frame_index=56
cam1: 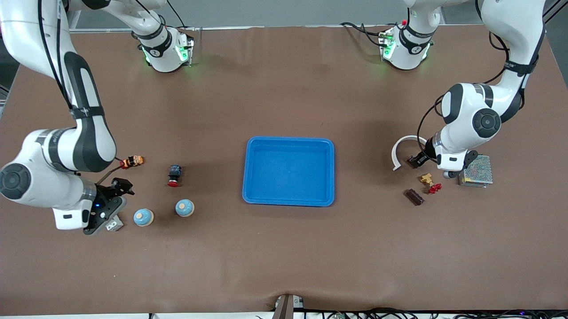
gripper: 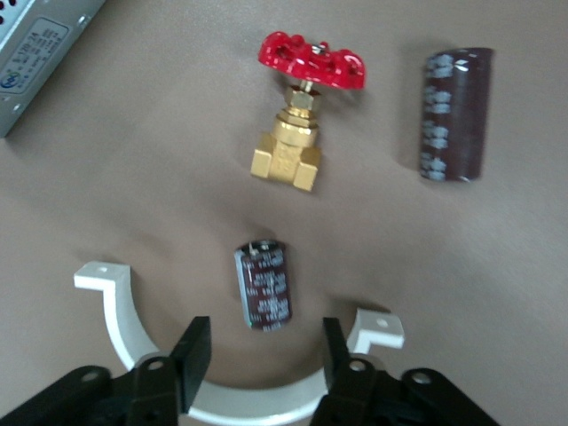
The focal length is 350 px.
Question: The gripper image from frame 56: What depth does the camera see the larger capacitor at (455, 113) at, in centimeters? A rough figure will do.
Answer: 16

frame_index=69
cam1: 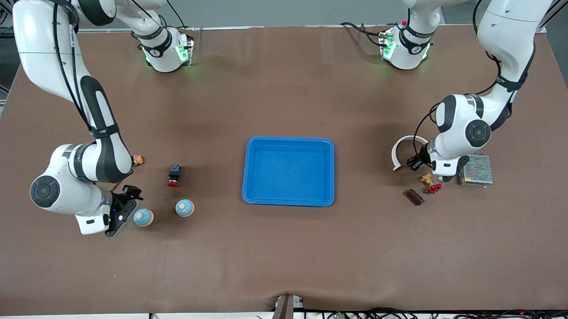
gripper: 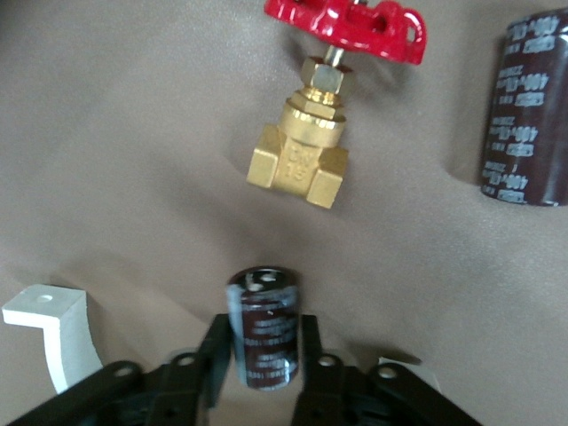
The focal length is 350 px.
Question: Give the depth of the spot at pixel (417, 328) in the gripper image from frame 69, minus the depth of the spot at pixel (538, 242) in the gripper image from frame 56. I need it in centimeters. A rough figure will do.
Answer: -4

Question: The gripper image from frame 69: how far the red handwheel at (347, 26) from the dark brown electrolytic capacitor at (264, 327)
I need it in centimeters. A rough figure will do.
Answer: 11

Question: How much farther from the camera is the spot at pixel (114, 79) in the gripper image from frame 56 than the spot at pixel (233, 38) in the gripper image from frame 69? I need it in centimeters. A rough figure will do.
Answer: 6

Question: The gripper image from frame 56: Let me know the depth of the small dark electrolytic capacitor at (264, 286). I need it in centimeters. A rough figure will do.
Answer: 19

